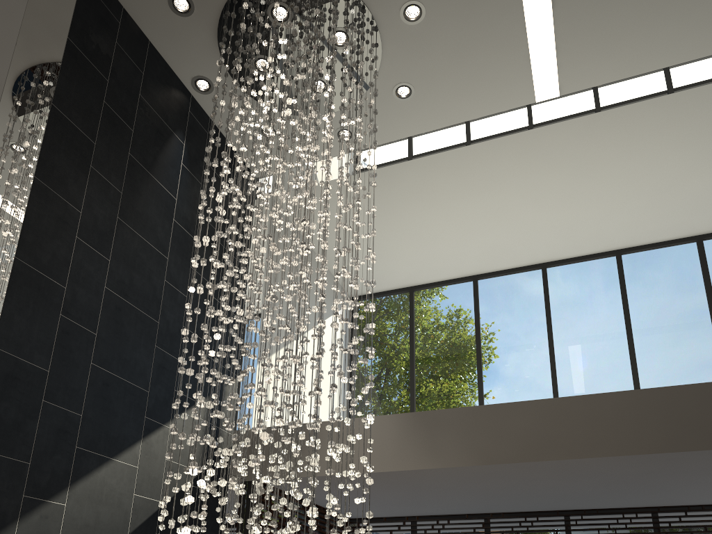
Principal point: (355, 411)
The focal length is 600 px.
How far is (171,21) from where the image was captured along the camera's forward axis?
460cm

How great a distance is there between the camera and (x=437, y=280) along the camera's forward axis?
804cm

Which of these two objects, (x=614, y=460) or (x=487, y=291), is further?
(x=487, y=291)

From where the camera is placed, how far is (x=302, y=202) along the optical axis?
14.3 feet

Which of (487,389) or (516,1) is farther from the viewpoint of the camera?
(487,389)

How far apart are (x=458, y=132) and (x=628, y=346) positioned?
10.3 feet

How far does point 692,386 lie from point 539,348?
300cm

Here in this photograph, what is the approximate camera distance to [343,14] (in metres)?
4.50

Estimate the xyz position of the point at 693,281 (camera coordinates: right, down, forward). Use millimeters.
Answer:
(3861, -1484, 6857)

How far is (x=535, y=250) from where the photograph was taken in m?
7.33

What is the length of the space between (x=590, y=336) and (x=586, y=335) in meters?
0.05

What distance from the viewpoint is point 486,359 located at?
7.48 m

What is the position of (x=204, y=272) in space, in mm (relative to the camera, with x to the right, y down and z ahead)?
(-1304, -1192, 5146)

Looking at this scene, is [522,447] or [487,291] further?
[487,291]

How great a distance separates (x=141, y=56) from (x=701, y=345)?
6.15m

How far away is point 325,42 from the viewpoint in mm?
4726

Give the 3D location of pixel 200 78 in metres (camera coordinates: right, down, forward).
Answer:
(-1.32, -2.82, 5.08)

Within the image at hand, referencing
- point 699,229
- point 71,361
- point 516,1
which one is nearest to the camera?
point 71,361

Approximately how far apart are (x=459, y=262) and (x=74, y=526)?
5635mm

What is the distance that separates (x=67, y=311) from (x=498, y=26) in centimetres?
380

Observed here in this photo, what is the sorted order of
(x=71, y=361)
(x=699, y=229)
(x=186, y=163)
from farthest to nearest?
(x=699, y=229) → (x=186, y=163) → (x=71, y=361)

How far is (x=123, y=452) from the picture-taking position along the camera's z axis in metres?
4.04

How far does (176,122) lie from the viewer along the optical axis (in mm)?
4983
